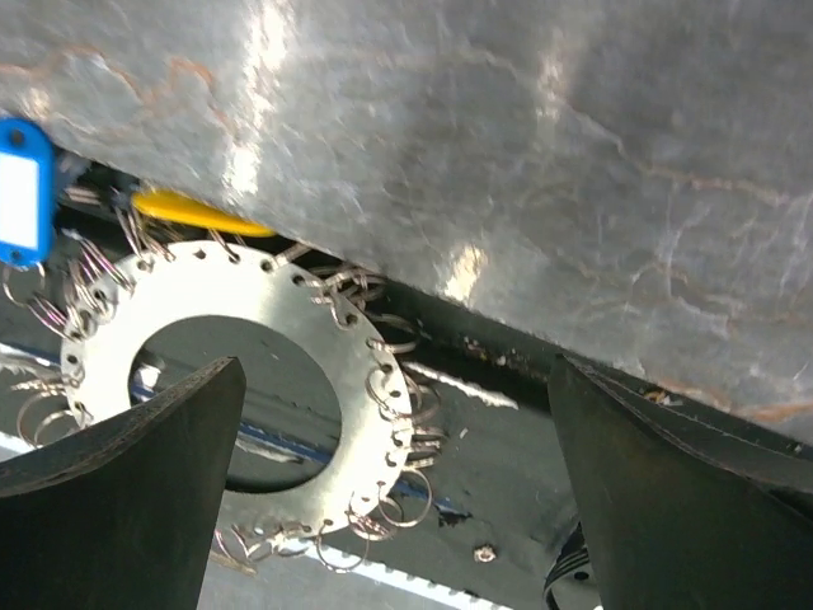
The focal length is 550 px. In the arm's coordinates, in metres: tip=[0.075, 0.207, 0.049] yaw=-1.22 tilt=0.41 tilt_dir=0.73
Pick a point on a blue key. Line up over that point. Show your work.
Blue key: pixel (15, 191)
Going straight down, the gripper lands at: (417, 292)
Error right in the image ≈ -0.129 m
Error up in the image ≈ 0.037 m
Image right, in the arm's axes = (cos(yaw), sin(yaw)) = (cos(-1.22), sin(-1.22)) = (0.344, -0.939)
Image up, in the arm's axes = (-sin(yaw), cos(yaw)) = (0.939, 0.344)
Move = error right * image right + error up * image up = -0.129 * (0.344, -0.939) + 0.037 * (0.939, 0.344) = (-0.010, 0.134) m
New position = tip + move = (0.075, 0.207) + (-0.010, 0.134) = (0.065, 0.341) m
Distance to move = sqrt((-0.010)^2 + 0.134^2) = 0.134 m
Lined up before moving (within 0.02 m)? 0.134 >= 0.02, so no
